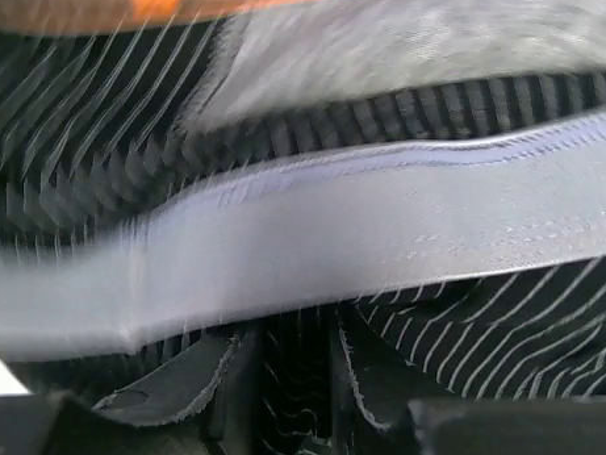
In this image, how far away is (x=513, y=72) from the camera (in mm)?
105

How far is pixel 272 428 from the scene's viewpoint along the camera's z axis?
128 mm

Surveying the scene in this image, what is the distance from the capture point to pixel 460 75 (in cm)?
10.7

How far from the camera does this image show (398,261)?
11.1 cm

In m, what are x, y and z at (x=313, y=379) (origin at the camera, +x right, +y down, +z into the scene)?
(0.003, 0.036, 0.124)

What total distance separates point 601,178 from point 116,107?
0.347 ft

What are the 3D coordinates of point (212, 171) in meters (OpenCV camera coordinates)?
(-0.020, -0.013, 0.116)

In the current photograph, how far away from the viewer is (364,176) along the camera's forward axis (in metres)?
0.110

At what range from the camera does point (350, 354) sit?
0.095 m

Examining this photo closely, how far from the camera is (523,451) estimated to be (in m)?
0.032

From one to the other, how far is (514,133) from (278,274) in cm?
6.0

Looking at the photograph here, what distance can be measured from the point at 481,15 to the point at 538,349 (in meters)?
0.079

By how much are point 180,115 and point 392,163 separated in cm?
4.7

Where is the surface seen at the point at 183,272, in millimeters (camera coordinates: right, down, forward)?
(-27, 10, 117)

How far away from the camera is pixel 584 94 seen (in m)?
0.104

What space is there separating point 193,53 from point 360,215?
0.161 feet

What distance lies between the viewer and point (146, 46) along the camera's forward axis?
0.108 m
